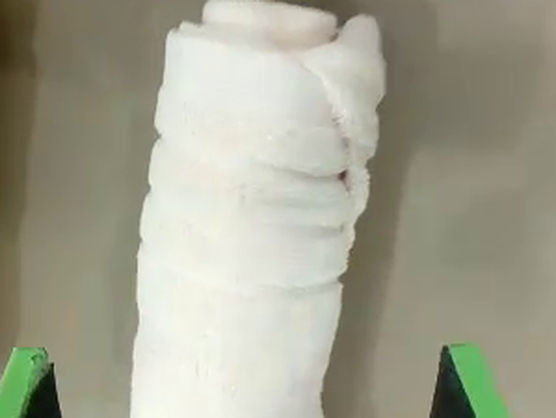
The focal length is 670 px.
The z-distance from the camera to the pink towel at (248, 277) is 205 mm.
Measured from the camera, the point at (417, 32) is 241 mm away.
The point at (127, 149) sits 283 mm from the camera.
The point at (194, 201) sits 206 mm from the camera.
From where the picture was taken, the point at (525, 21) is about 229 mm away.
The distance from the camera to the point at (359, 370) is 270 mm.
The 3D distance between the point at (525, 21) and the pink towel at (248, 277) comes to 136 mm.
